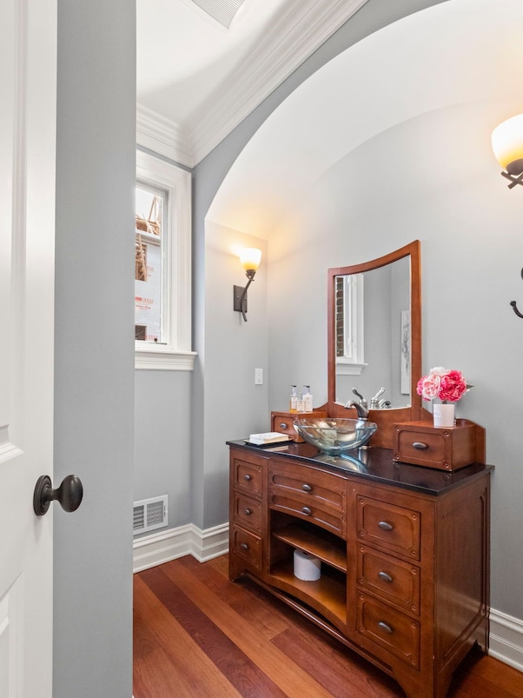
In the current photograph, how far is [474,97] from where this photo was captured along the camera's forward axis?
66.5 inches

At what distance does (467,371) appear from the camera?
1.69m

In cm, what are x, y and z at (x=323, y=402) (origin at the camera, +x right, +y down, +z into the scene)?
(39, 34, 235)

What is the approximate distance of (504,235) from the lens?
160 cm

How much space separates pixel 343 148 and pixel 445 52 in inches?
29.7

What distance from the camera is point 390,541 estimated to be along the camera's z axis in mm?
1349

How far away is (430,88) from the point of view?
5.67 ft

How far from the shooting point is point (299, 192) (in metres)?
2.57

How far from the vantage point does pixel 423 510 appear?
1249mm

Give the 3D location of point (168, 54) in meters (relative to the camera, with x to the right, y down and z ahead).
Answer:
(-0.48, -1.53, 1.96)

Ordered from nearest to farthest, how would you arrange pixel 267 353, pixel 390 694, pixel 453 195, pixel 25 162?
pixel 25 162, pixel 390 694, pixel 453 195, pixel 267 353

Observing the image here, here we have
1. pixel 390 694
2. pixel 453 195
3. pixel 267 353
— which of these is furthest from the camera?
pixel 267 353

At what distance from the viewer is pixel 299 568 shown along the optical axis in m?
1.82

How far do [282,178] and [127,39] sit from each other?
55.9 inches

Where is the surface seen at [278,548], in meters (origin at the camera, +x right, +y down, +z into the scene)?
(0.09, 1.05, 1.94)

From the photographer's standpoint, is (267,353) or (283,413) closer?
(283,413)

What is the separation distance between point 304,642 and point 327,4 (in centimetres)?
281

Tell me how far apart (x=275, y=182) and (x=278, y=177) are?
0.11ft

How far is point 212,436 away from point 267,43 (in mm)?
2248

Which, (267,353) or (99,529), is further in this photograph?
(267,353)

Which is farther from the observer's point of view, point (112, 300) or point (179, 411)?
point (179, 411)

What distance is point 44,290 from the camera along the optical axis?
0.65 m

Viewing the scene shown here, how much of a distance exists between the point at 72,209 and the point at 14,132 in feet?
1.77
